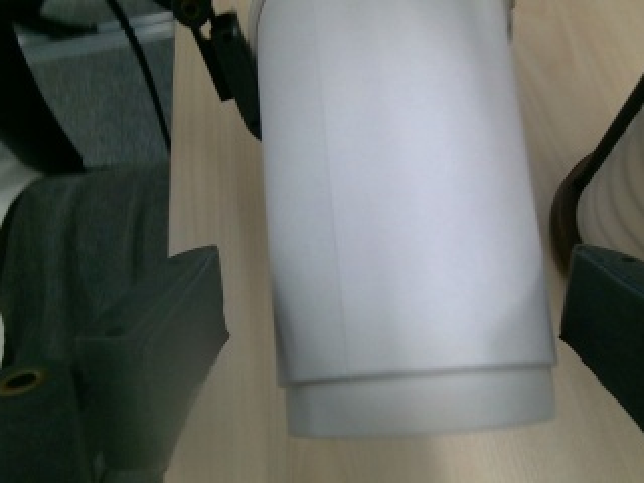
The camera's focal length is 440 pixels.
The distance from the camera to the surface at (x=133, y=399) is 0.064 m.
The depth of the surface at (x=588, y=451) is 0.184 m.
The estimated depth of the surface at (x=500, y=162) from the camera is 0.094 m.
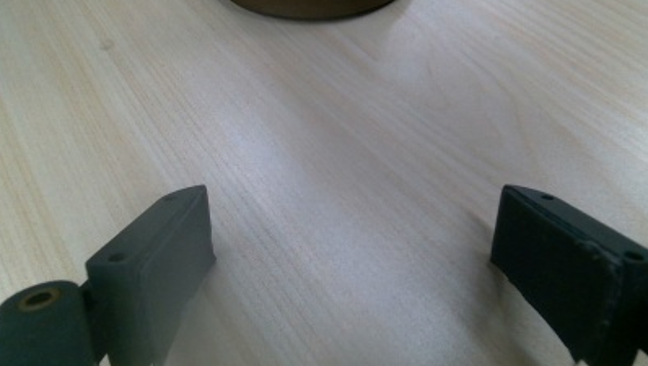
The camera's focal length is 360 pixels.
The distance from the camera to the surface at (x=175, y=300) is 0.071 m.
The depth of the surface at (x=424, y=15) is 0.155 m.
The estimated depth of the surface at (x=266, y=62) from the camera is 0.141 m.
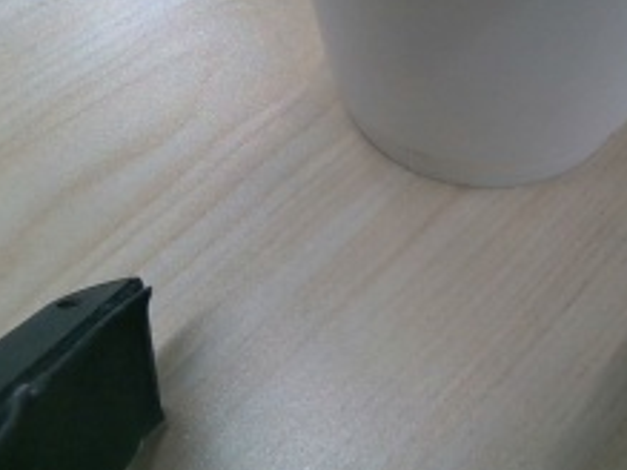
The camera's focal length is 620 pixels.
The distance from the camera to the surface at (x=393, y=90) is 0.100 m.
The depth of the surface at (x=236, y=87) is 0.136 m.
The estimated depth of the surface at (x=482, y=385) from the camera is 0.100 m.
